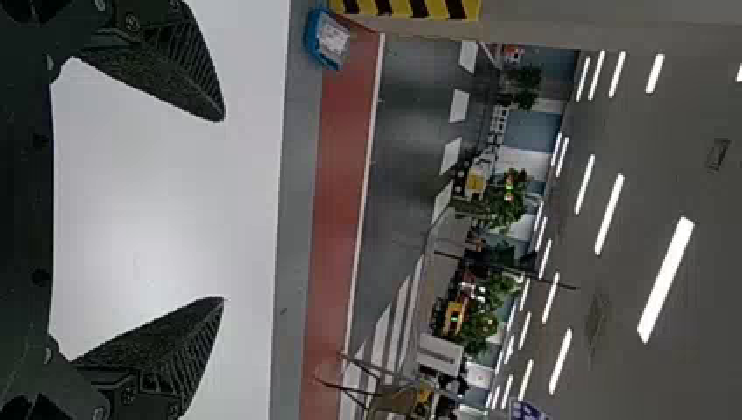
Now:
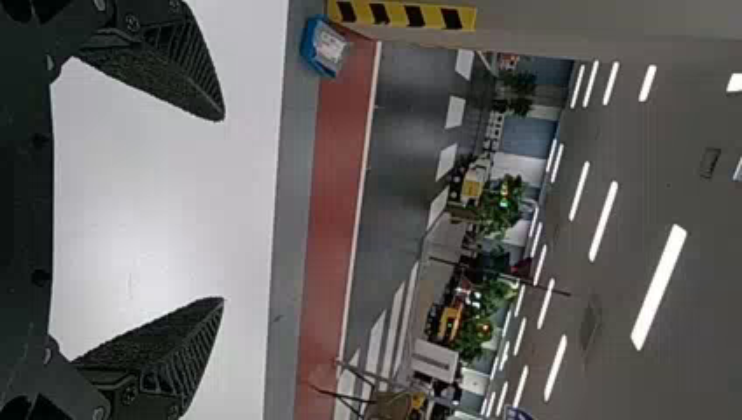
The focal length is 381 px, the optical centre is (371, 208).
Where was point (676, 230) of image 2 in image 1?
[683, 222]
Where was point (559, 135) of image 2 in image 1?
[564, 128]
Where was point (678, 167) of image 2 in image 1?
[685, 158]
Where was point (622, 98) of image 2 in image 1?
[628, 90]
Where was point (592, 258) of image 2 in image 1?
[598, 251]
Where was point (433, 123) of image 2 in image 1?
[437, 117]
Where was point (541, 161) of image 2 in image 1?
[546, 155]
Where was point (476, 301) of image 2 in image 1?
[481, 296]
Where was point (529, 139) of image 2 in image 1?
[534, 132]
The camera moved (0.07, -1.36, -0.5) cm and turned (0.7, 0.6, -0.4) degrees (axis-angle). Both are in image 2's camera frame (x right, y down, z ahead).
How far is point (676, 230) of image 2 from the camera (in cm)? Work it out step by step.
Match in image 1: (683, 222)
Lens distortion: small
Without the rotation = (683, 222) rotated by (-0.7, -0.6, 0.4) degrees = (676, 229)
Shift in y = 229 - 230 = -1 px, too small to triangulate
Depth ≈ 338.7 cm
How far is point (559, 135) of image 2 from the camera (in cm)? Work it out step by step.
Match in image 1: (564, 128)
Lens distortion: small
Without the rotation = (564, 128) rotated by (-0.7, -0.6, 0.4) degrees = (559, 135)
Shift in x = 559 - 559 = 0 px, too small to triangulate
Depth ≈ 1176.5 cm
